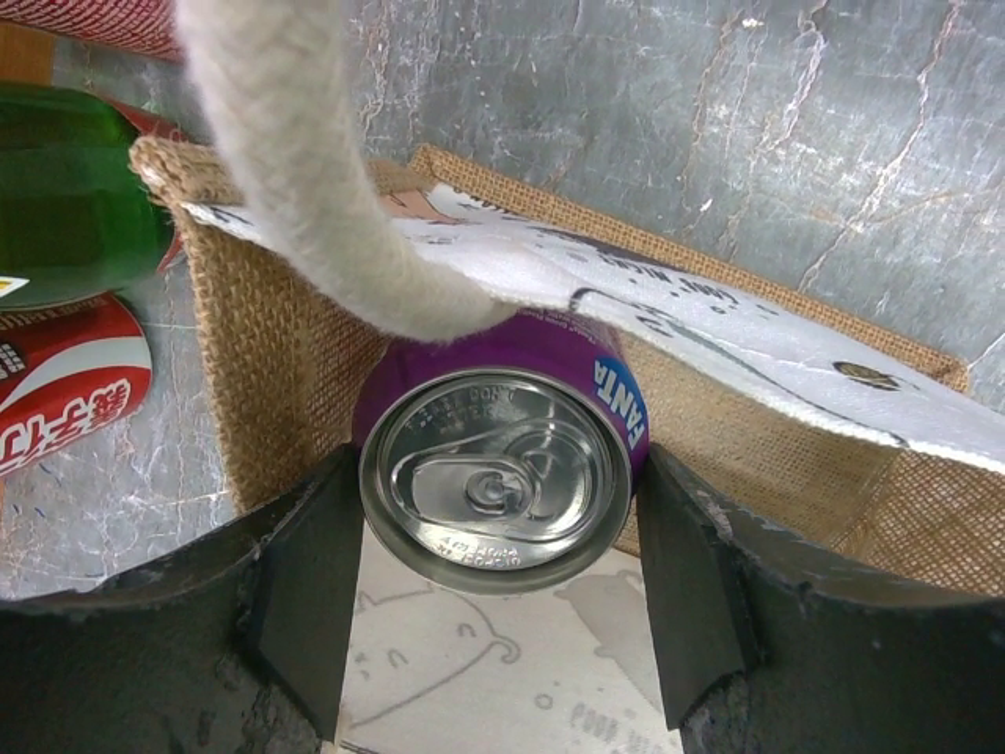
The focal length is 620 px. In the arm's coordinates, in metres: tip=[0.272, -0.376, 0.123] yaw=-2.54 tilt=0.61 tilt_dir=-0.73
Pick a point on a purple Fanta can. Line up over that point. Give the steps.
Purple Fanta can: pixel (504, 439)
Where the gripper would land: (502, 455)
Offset right in the picture ≈ 0.004 m
Offset up in the picture ≈ 0.014 m
Picture right, in the arm's axes = (cos(yaw), sin(yaw)) = (cos(-2.54), sin(-2.54)) = (-0.824, -0.566)
Picture up, in the arm's axes = (-sin(yaw), cos(yaw)) = (0.566, -0.824)
Move = offset right × picture right + offset up × picture up = 0.004 × (-0.824, -0.566) + 0.014 × (0.566, -0.824) = (0.005, -0.014) m
Target = tip + move = (0.272, -0.376) + (0.005, -0.014) = (0.277, -0.390) m
Distance to move = √(0.005² + (-0.014)²) = 0.015 m
Lined up before the move (within 0.02 m)? 0.015 < 0.02, so yes
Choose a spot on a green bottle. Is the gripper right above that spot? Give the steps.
Green bottle: pixel (82, 228)
Where the gripper would land: (502, 455)
Offset right in the picture ≈ -0.130 m
Offset up in the picture ≈ 0.052 m
Picture right, in the arm's axes = (cos(yaw), sin(yaw)) = (cos(-2.54), sin(-2.54)) = (-0.824, -0.566)
Picture up, in the arm's axes = (-sin(yaw), cos(yaw)) = (0.566, -0.824)
Move = offset right × picture right + offset up × picture up = -0.130 × (-0.824, -0.566) + 0.052 × (0.566, -0.824) = (0.137, 0.031) m
Target = tip + move = (0.272, -0.376) + (0.137, 0.031) = (0.409, -0.345) m
Distance to move = √(0.137² + 0.031²) = 0.140 m
Lined up (within 0.02 m)? 0.140 ≥ 0.02, so no
